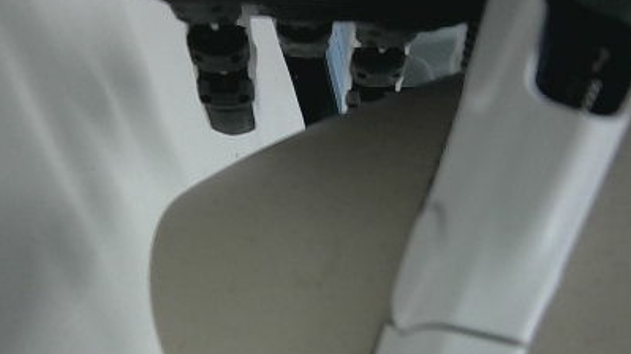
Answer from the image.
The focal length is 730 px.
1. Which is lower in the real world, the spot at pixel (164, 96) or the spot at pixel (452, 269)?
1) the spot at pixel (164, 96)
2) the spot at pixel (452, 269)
1) the spot at pixel (164, 96)
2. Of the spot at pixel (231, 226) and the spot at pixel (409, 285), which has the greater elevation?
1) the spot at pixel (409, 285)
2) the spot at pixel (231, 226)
1) the spot at pixel (409, 285)
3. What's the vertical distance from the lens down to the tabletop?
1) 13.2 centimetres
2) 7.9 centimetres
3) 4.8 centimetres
1) 13.2 centimetres
